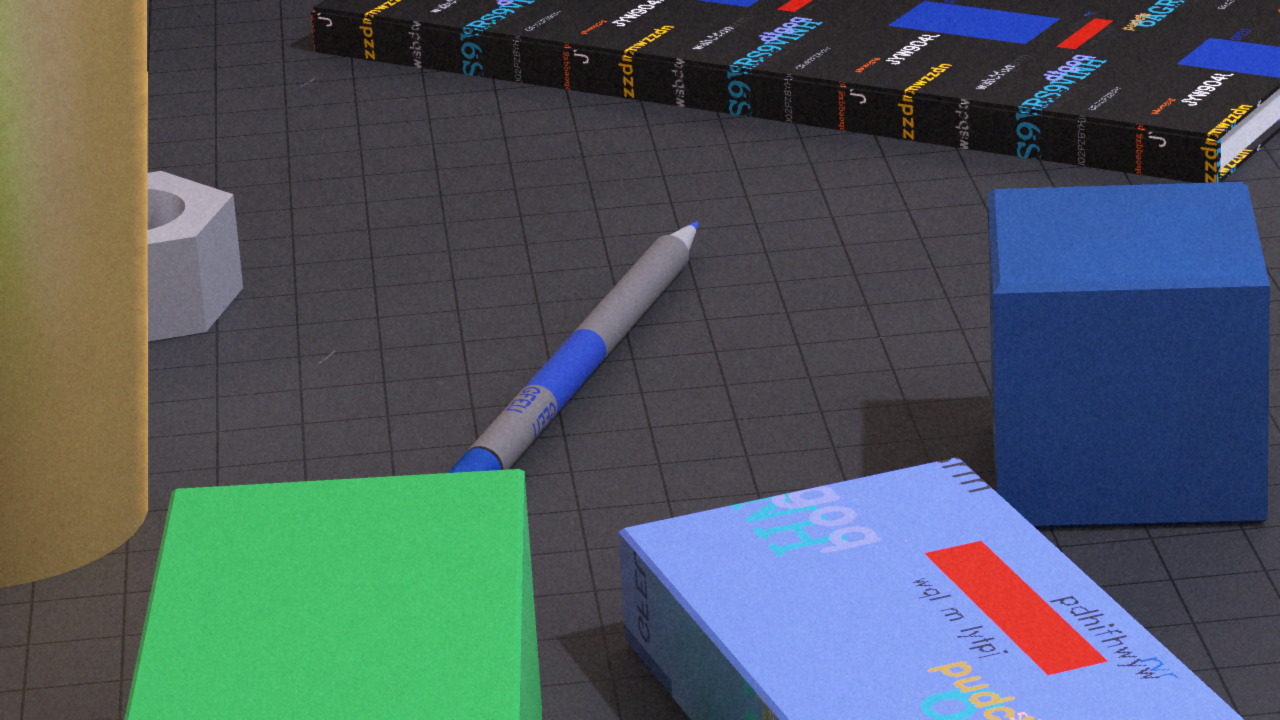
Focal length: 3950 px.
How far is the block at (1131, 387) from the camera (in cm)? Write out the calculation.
Physical size ≈ 6.2 cm
Endpoints: (1127, 185), (1134, 525)
Apparent size = √((1134 − 1127)² + (525 − 185)²) = 340 px
Distance = focal length × physical size ÷ apparent size = 3950 × 6.2 ÷ 340 = 72.0 cm
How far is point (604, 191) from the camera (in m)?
0.83
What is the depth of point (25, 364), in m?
0.66
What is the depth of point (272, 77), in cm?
90.5
